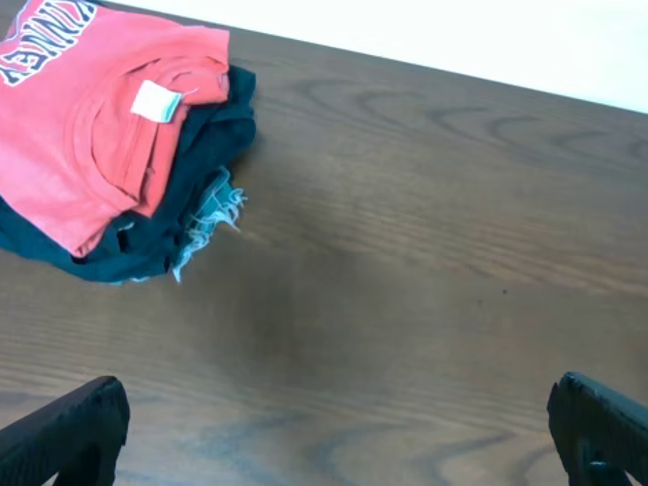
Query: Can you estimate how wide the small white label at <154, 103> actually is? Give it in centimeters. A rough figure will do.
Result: 4 centimeters.
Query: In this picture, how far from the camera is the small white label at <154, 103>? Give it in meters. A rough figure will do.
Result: 0.40 meters.
